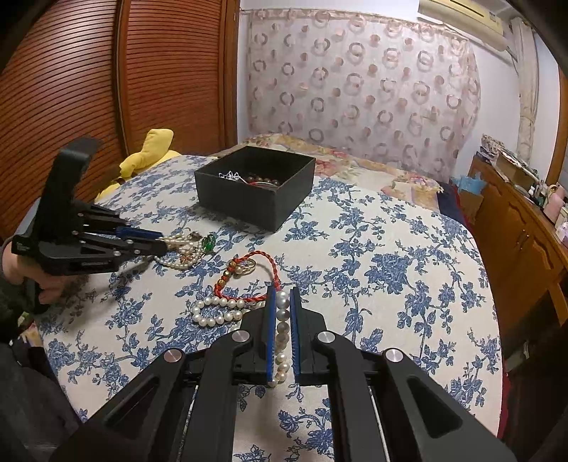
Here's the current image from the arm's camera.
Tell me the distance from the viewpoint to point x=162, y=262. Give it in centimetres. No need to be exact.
22 centimetres.
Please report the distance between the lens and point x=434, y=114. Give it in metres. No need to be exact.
1.36 metres.
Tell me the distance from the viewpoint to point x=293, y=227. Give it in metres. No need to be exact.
0.27 metres.
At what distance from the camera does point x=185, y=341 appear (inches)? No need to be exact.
6 inches.
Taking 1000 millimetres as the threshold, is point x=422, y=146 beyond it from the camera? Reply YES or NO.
YES.
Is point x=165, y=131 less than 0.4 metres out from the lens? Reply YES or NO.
NO.
